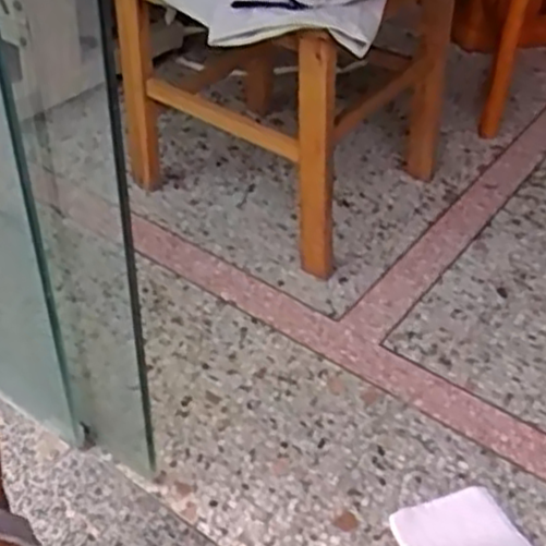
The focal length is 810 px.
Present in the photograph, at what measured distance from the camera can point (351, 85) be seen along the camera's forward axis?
60.86 inches

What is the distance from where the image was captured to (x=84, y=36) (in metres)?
1.474

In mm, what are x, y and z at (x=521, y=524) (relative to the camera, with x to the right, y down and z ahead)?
(276, 278, 923)

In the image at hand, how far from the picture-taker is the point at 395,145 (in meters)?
1.432

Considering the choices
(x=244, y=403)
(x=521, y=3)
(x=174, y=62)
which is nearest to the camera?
(x=244, y=403)

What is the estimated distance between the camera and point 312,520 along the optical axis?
921mm

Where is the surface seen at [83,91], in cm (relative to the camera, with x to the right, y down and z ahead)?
(-35.0, -33.6, 147.8)

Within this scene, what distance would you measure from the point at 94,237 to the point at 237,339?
296 mm

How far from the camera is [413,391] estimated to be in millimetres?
1055

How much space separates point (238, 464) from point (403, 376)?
0.252 m

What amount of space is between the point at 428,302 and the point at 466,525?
0.347m

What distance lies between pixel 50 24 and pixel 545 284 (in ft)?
2.999

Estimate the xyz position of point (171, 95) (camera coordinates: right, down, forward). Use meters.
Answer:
(-0.151, -0.265, 1.196)

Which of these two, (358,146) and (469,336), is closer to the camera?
(469,336)

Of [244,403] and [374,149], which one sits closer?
[244,403]

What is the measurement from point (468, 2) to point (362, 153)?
1.467ft

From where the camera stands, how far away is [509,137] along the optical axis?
1.438 meters

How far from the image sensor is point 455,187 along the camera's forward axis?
53.20 inches

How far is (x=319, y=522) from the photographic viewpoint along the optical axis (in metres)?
0.919

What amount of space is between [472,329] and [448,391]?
11.4cm

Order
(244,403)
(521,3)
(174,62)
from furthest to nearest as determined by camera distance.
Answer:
(174,62) > (521,3) > (244,403)

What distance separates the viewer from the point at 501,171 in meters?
1.357

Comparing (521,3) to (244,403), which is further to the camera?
(521,3)
